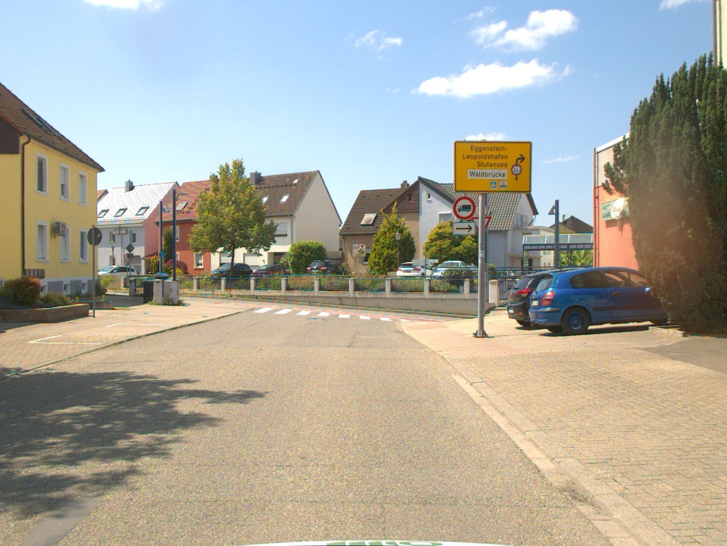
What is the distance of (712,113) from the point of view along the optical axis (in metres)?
13.7

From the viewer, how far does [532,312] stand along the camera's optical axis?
17.3 metres

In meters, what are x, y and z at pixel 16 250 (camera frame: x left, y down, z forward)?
(15.16, -0.94, 31.71)

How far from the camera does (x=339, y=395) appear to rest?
9.05m

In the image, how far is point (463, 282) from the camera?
152ft

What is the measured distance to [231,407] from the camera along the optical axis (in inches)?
321

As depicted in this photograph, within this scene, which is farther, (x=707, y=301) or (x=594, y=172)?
(x=594, y=172)

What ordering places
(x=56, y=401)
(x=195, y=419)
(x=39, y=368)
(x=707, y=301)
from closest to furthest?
(x=195, y=419) → (x=56, y=401) → (x=39, y=368) → (x=707, y=301)

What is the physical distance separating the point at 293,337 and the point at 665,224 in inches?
378

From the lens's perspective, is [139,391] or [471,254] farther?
[471,254]

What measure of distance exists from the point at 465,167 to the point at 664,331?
6071 millimetres

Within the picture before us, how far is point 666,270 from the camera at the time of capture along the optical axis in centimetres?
1484

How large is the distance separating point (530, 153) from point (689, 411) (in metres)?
11.9

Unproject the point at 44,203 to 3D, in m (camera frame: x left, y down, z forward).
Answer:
(15.23, -3.17, 34.69)

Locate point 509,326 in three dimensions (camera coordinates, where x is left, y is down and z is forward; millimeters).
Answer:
(-4321, 1506, 21889)

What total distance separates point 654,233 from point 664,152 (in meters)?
1.91

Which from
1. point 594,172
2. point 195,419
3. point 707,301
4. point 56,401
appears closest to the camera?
point 195,419

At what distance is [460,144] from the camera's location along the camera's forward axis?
18681mm

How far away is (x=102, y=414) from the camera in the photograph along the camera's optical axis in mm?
7931

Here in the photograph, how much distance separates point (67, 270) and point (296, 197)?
41.7 meters

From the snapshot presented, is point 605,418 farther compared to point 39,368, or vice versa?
point 39,368

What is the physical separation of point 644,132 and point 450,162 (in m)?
5.23

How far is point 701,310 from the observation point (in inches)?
580
